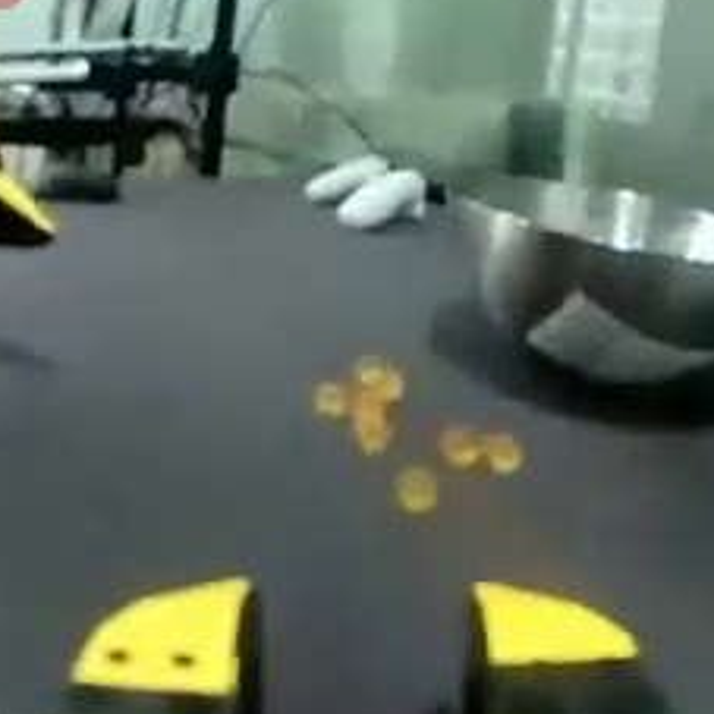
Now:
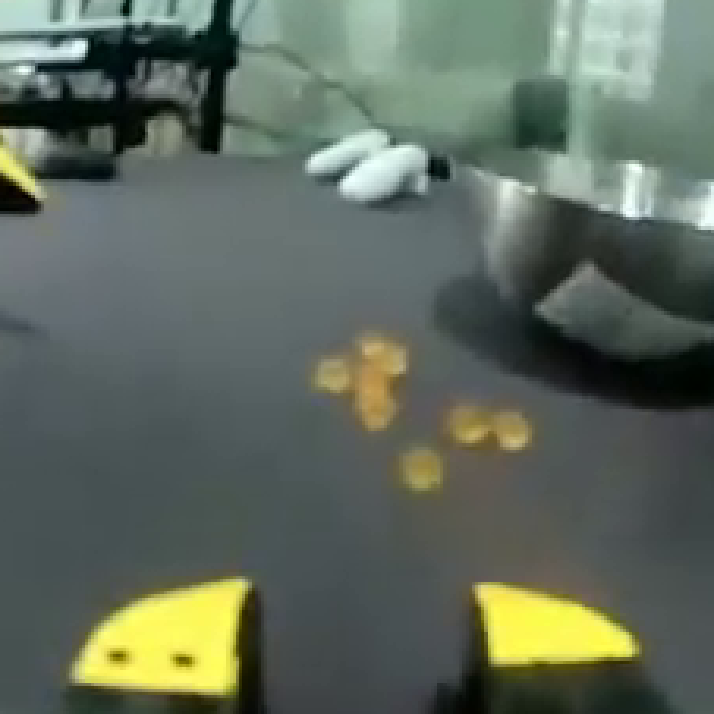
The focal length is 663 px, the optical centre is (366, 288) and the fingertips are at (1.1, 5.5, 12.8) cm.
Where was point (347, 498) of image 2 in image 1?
[343, 518]
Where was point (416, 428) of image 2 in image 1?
[411, 451]
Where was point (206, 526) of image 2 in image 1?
[206, 543]
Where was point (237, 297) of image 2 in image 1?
[237, 321]
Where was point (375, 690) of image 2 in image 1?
[374, 692]
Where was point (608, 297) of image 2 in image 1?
[597, 324]
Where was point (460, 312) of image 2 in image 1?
[454, 335]
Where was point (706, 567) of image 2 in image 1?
[691, 582]
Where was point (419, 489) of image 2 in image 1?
[414, 510]
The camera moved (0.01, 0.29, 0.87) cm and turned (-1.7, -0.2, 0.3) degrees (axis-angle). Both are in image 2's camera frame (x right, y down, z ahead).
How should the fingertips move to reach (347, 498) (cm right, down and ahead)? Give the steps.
Same point in image 1: (343, 518)
Lens distortion: small
Without the rotation = (343, 518) rotated by (1.7, 0.2, -0.3) degrees = (347, 496)
Shift in y = 496 - 498 = -2 px, too small to triangulate
Depth ≈ 20.9 cm
Right of the camera ≈ -0.6 cm
Down from the camera ≈ 6.9 cm
From the fingertips = (right, down, depth) - fingertips = (-0.6, 6.9, 20.9) - (1.1, 5.5, 12.8) = (-1.7, 1.4, 8.1) cm
Is that point where the fingertips would close? no
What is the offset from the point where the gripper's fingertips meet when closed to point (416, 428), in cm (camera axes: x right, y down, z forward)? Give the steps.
Same point in image 1: (411, 451)
Lens distortion: small
Without the rotation = (411, 451) rotated by (1.7, 0.2, -0.3) degrees = (414, 430)
Shift in x = 414 - 416 = -2 px, too small to triangulate
Depth ≈ 25.6 cm
Right of the camera = (x - centre x) · depth / focal length = (416 - 366) · 25.6 / 663 = 1.9 cm
Down from the camera = (y - centre y) · depth / focal length = (428 - 288) · 25.6 / 663 = 5.4 cm
From the fingertips = (right, down, depth) - fingertips = (1.9, 5.4, 25.6) - (1.1, 5.5, 12.8) = (0.8, -0.1, 12.8) cm
Is that point where the fingertips would close? no
